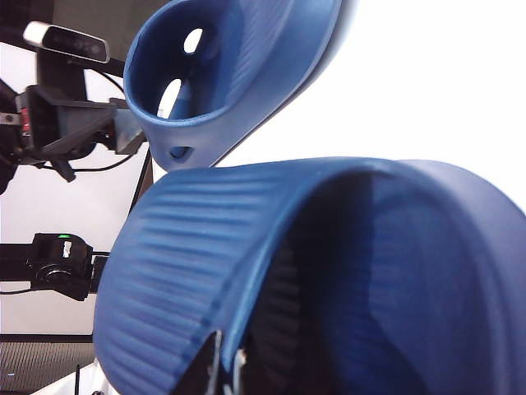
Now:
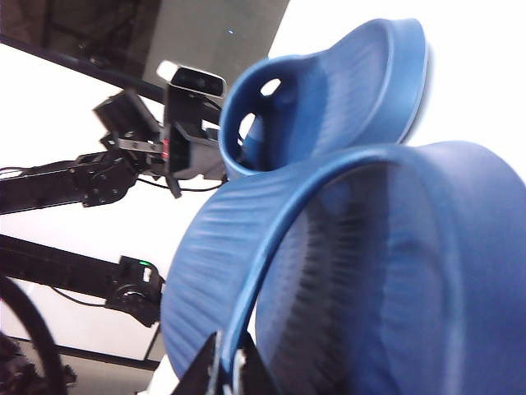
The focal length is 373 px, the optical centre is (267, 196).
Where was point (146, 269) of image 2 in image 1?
[66, 243]
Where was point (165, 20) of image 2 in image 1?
out of view
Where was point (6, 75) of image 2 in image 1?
out of view
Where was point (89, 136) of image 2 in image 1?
out of view
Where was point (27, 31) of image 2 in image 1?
out of view
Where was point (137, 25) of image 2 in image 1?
out of view
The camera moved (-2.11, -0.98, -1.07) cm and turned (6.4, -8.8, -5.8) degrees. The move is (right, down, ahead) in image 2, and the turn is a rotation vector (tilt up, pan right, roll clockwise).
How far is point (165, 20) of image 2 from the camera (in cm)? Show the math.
In image 1: out of view, so can't triangulate
Depth by eye ≈ 285.8 cm
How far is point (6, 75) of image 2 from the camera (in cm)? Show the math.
In image 1: out of view, so can't triangulate
Depth by eye ≈ 94.1 cm
